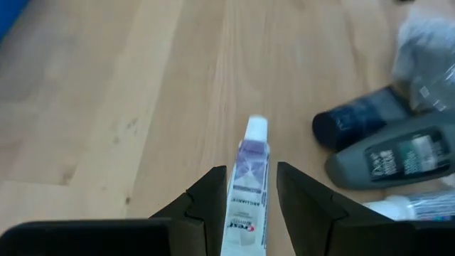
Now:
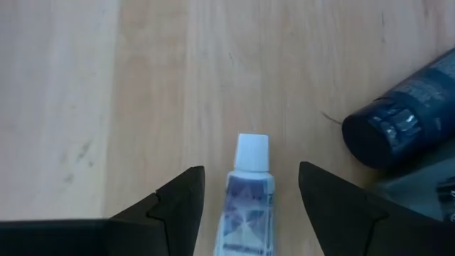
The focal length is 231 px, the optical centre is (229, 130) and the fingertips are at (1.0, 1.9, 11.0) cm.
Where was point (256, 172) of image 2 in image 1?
[259, 139]
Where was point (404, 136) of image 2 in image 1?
[346, 126]
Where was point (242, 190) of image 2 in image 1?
[250, 148]
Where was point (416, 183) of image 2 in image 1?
[353, 150]
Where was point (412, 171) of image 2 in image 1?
[351, 145]
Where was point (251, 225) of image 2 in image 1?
[254, 172]
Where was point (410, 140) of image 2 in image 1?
[350, 128]
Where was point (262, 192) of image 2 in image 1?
[263, 150]
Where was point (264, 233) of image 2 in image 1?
[262, 178]
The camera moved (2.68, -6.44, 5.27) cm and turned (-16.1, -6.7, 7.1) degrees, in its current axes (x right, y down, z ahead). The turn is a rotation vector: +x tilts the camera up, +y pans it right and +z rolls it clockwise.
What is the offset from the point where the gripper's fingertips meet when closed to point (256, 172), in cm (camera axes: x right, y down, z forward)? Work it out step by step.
In image 1: (259, 139)
Lens distortion: small
Corrected for the turn = (259, 139) rotated by (16.1, 6.7, -7.1) degrees = (285, 67)
Parallax in y = 67 - 172 = -105 px
Pixels from centre = 67 - 130 = -63 px
Depth = (focal length · move down - pixels from centre · move ahead) / parallax = (231 · (-6.44) - (-63) · 5.27) / (-105) = (-1487.64 - (-332.01)) / (-105) = -1155.63 / (-105) = 11.0 cm
Right of the camera = (x - centre x) · depth / focal length = (256 - 229) · 11.0 / 231 = 1.3 cm
Down from the camera = (y - centre y) · depth / focal length = (172 - 130) · 11.0 / 231 = 2.0 cm
From the fingertips = (right, down, depth) - fingertips = (1.3, 2.0, 11.0) - (1.0, 1.9, 11.0) = (0.3, 0.1, 0.0) cm
Between the fingers? yes
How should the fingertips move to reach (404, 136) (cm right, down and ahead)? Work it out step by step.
In image 1: (346, 126)
Lens distortion: small
Corrected for the turn = (346, 126) rotated by (16.1, 6.7, -7.1) degrees = (385, 38)
Parallax in y = 38 - 136 = -98 px
Pixels from centre = 38 - 130 = -92 px
Depth = (focal length · move down - pixels from centre · move ahead) / parallax = (231 · (-6.44) - (-92) · 5.27) / (-98) = (-1487.64 - (-484.84)) / (-98) = -1002.8 / (-98) = 10.2 cm
Right of the camera = (x - centre x) · depth / focal length = (404 - 229) · 10.2 / 231 = 7.7 cm
Down from the camera = (y - centre y) · depth / focal length = (136 - 130) · 10.2 / 231 = 0.3 cm
From the fingertips = (right, down, depth) - fingertips = (7.7, 0.3, 10.2) - (1.0, 1.9, 11.0) = (6.7, -1.6, -0.8) cm
Between the fingers? no
